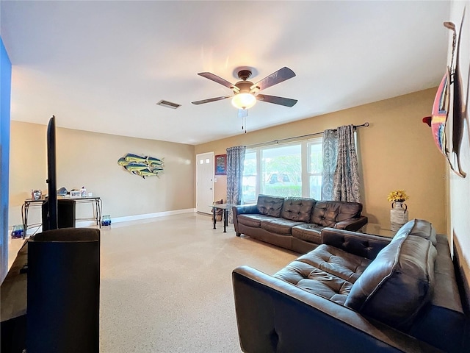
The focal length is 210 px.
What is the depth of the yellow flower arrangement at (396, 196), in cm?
301.6
